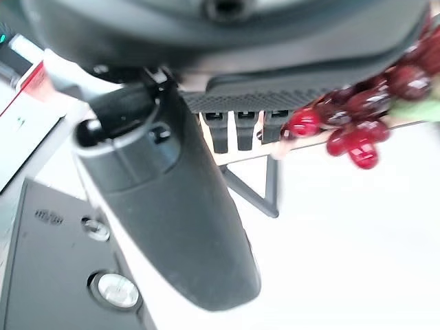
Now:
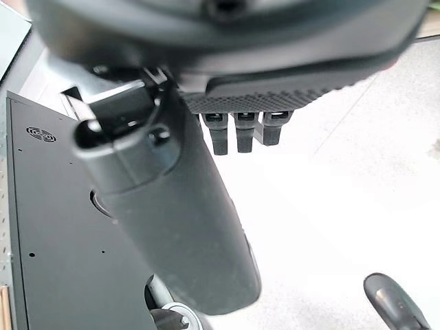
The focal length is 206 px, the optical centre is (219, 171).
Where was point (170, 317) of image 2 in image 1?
out of view
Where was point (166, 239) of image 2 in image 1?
on the gripper
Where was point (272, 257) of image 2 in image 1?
out of view
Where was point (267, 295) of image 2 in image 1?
out of view
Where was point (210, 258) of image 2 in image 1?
on the gripper
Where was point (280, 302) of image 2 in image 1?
out of view
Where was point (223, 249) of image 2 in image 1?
on the gripper
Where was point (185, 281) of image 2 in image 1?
on the gripper
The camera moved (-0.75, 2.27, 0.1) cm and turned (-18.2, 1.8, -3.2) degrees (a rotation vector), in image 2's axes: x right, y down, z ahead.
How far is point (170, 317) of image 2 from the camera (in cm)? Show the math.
Same point in image 1: out of view, so can't triangulate
Estimated depth ≈ 53.2 cm
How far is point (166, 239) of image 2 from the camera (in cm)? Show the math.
Same point in image 1: it moves with the camera, so can't triangulate
Estimated depth ≈ 6.2 cm
